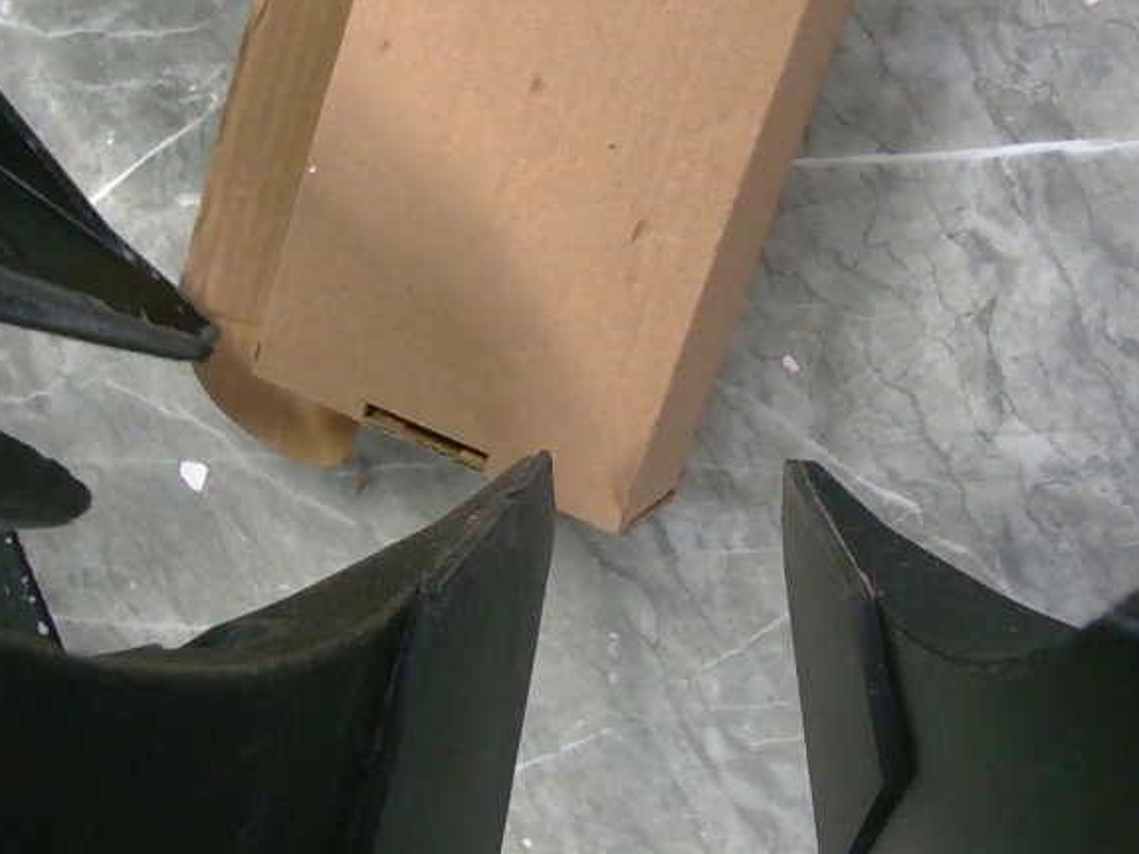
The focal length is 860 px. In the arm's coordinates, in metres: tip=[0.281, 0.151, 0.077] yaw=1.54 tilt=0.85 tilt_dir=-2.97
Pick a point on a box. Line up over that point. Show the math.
Box: pixel (529, 70)
Going straight down, the gripper lands at: (742, 437)
Gap right in the picture ~ -0.031 m
Gap up in the picture ~ 0.077 m
Picture right, in the arm's axes = (cos(yaw), sin(yaw)) = (cos(1.54), sin(1.54)) = (0.031, 1.000)
Picture up, in the arm's axes = (-sin(yaw), cos(yaw)) = (-1.000, 0.031)
Move = gap right * picture right + gap up * picture up = -0.031 * (0.031, 1.000) + 0.077 * (-1.000, 0.031) = (-0.078, -0.029) m
Goal = tip + move = (0.281, 0.151) + (-0.078, -0.029) = (0.203, 0.122) m
Length of the move = sqrt((-0.078)**2 + (-0.029)**2) = 0.083 m
Lined up already (within 0.02 m)? 0.083 >= 0.02, so no
